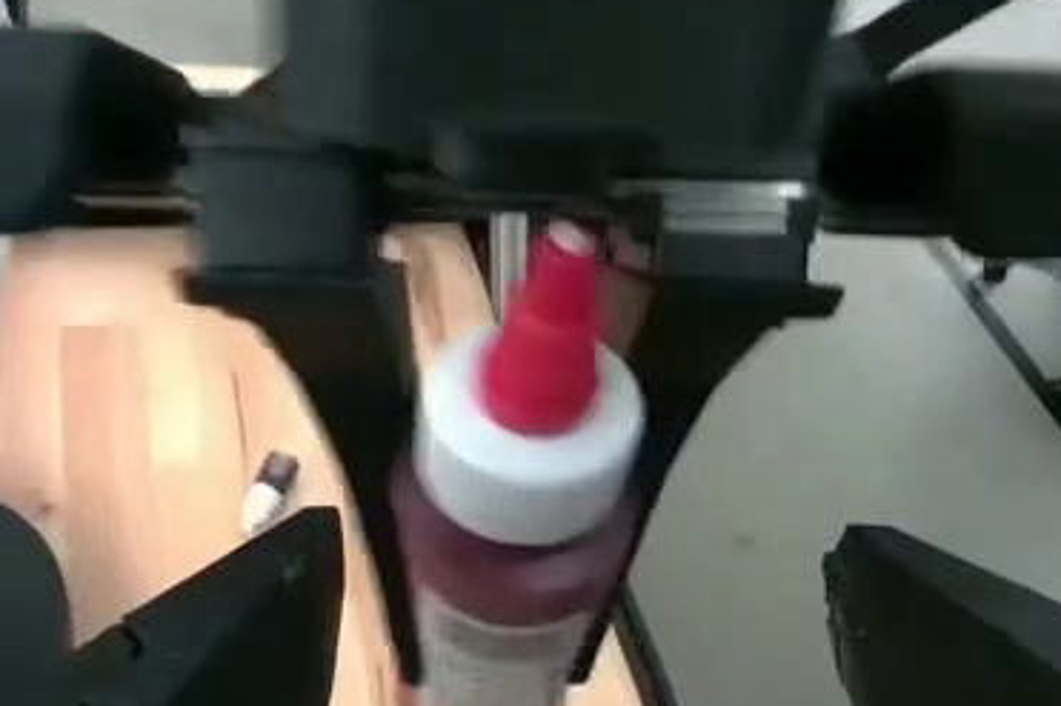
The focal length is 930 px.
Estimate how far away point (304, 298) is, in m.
0.124
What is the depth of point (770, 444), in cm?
184.2
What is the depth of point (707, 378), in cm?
13.7
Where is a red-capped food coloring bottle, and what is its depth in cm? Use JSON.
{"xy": [513, 501], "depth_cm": 11.1}
